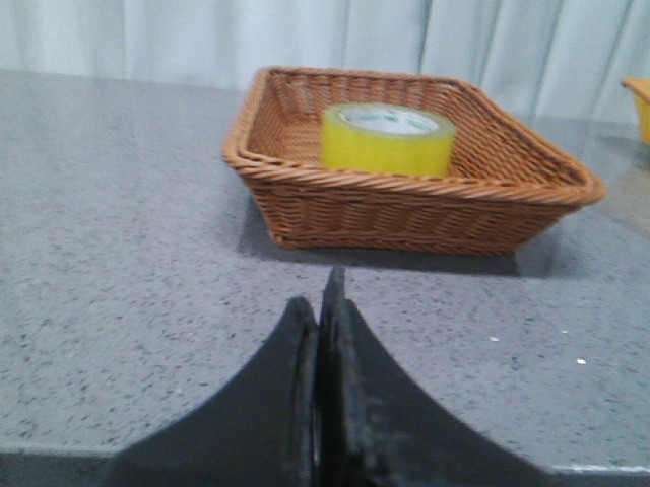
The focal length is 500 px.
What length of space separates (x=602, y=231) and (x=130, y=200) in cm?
37.8

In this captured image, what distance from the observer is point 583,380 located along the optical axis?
9.74 inches

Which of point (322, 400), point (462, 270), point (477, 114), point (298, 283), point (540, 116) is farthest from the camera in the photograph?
point (540, 116)

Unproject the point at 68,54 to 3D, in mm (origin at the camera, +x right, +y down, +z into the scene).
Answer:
(-371, -241, 724)

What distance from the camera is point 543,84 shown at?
0.774 m

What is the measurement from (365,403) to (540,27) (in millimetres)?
807

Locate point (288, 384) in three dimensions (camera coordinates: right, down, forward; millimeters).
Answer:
(-5, 24, 73)

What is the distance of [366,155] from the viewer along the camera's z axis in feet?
1.239

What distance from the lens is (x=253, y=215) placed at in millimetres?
378

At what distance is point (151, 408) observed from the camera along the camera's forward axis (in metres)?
0.208

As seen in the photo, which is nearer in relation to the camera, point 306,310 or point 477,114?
point 306,310

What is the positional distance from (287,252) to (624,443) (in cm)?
20.8

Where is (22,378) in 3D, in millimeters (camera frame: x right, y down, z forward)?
(-130, 68, 216)

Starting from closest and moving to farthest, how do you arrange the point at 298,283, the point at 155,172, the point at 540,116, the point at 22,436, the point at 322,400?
the point at 322,400
the point at 22,436
the point at 298,283
the point at 155,172
the point at 540,116

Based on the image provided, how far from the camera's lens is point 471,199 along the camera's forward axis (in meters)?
0.294

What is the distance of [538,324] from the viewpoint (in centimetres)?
28.7

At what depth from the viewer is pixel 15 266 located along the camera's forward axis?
0.293 metres

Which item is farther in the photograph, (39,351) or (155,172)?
(155,172)

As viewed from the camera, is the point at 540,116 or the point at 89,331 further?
the point at 540,116

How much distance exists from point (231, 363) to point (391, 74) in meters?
0.445

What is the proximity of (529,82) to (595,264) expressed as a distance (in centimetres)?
50.1

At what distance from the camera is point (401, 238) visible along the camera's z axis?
33.3 centimetres

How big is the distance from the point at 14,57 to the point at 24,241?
1.781 feet
